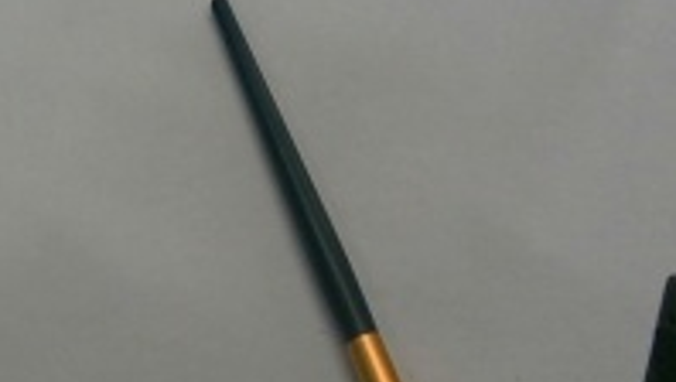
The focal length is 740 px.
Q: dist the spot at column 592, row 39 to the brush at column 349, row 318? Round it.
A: 11cm
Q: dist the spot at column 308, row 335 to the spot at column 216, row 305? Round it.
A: 2cm
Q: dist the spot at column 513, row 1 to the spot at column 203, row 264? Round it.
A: 11cm
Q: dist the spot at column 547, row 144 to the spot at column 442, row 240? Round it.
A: 4cm
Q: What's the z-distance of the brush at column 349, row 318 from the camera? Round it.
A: 16cm
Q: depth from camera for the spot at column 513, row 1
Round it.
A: 22cm
